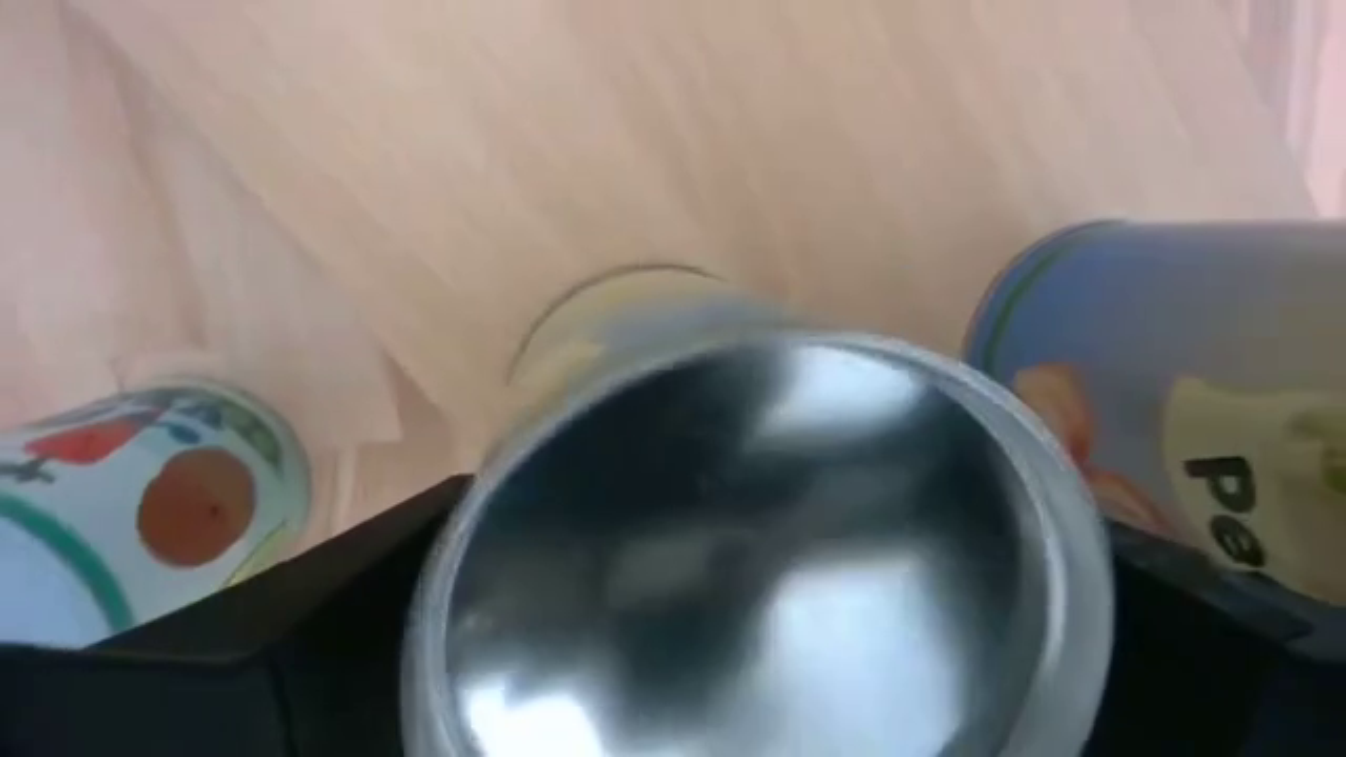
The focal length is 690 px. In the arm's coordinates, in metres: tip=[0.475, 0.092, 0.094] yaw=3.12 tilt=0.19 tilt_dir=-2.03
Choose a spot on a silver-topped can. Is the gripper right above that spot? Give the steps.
Silver-topped can: pixel (758, 549)
Spot straight below the gripper: (734, 498)
Gap right in the image ≈ -0.004 m
Gap up in the image ≈ 0.008 m (measured in the arm's xy plane; from this camera angle, the point appears below the landing spot)
Image right, in the arm's axes = (cos(yaw), sin(yaw)) = (cos(3.12), sin(3.12)) = (-1.000, 0.022)
Image up, in the arm's axes = (-sin(yaw), cos(yaw)) = (-0.022, -1.000)
Move = gap right × image right + gap up × image up = -0.004 × (-1.000, 0.022) + 0.008 × (-0.022, -1.000) = (0.004, -0.008) m
New position = tip + move = (0.475, 0.092) + (0.004, -0.008) = (0.479, 0.084) m
Length of the move = √(0.004² + (-0.008)²) = 0.009 m
Lined up (within 0.02 m)? 0.009 < 0.02, so yes
